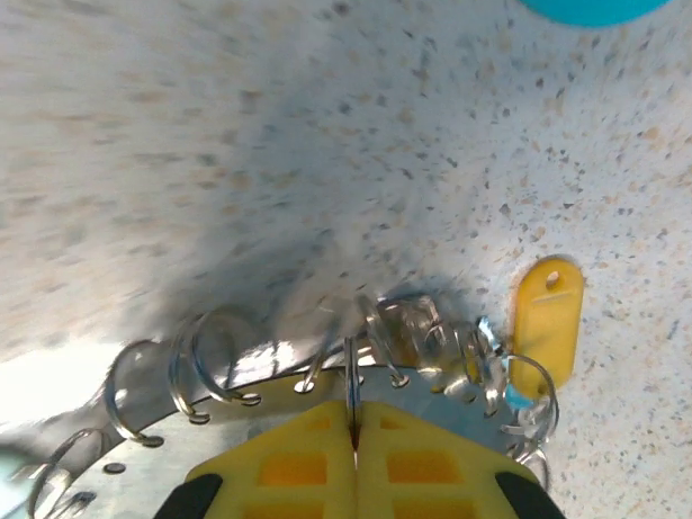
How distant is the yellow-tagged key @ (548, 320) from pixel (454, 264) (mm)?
Approx. 39 mm
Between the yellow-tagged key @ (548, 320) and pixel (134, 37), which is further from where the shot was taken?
The yellow-tagged key @ (548, 320)
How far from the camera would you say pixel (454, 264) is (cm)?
Approx. 12 cm
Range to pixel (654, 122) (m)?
Approx. 0.12 m
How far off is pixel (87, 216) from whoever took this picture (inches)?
Approx. 4 in
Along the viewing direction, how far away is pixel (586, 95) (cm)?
Approx. 11 cm
